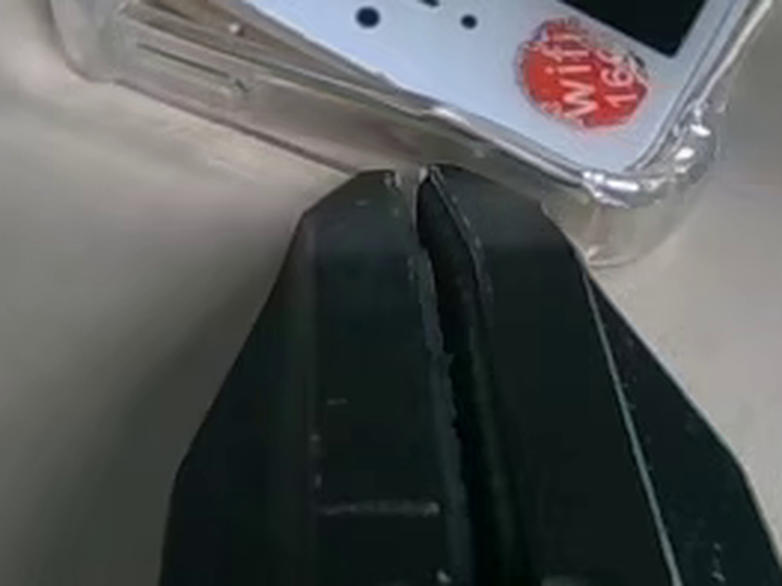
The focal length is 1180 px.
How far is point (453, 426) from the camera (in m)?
0.065
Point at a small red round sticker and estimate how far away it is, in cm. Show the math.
Location: (578, 75)
Edge pixels: (524, 42), (632, 116)
Size in the image = sqrt((632 - 524)^2 + (116 - 42)^2) = 131 px
True size ≈ 1.1 cm
Depth = focal length * true size / size in the image = 1180 * 1.1 / 131 = 9.9 cm
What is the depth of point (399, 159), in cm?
10.6
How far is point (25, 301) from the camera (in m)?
0.100
